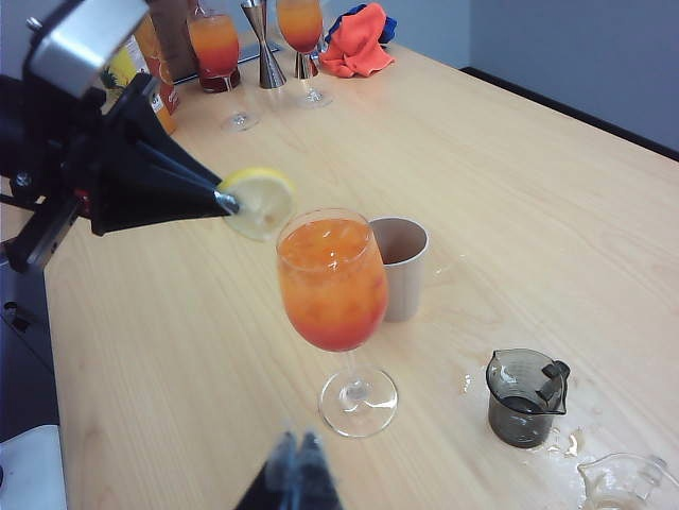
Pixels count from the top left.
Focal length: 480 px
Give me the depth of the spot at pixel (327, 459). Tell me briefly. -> About 41.3cm from the camera.
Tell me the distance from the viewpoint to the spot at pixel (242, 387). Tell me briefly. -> Roughly 47.8cm from the viewpoint.
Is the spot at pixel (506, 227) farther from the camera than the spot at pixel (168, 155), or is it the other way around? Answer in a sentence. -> The spot at pixel (506, 227) is more distant.
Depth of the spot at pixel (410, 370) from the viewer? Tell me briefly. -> 46.8cm.
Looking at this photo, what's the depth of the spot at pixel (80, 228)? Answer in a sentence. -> Its depth is about 72.6cm.
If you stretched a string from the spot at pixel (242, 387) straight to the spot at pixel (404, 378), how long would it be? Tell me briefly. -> ~16.0cm
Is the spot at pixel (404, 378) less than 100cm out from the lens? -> Yes
